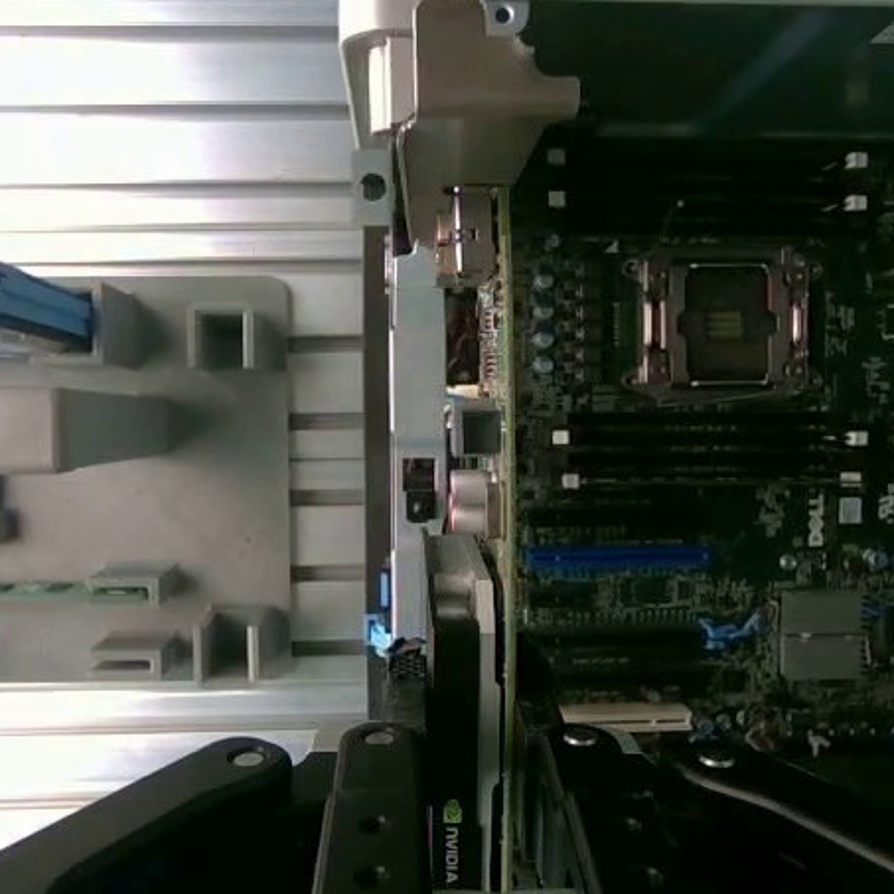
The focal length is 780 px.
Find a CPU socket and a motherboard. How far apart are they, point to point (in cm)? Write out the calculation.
CPU socket: pixel (723, 312), depth ≈ 38.6 cm
Motherboard: pixel (754, 338), depth ≈ 38.7 cm
Gap across the image ≈ 2.0 cm
Depth gap = 38.7 - 38.6 = 0.1 cm
Straight-line distance = sqrt(gap across the image^2 + depth gap^2) = sqrt(2.0^2 + 0.1^2) = 2.0 cm
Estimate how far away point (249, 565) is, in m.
0.40
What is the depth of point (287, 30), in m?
0.40
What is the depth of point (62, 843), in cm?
8.0
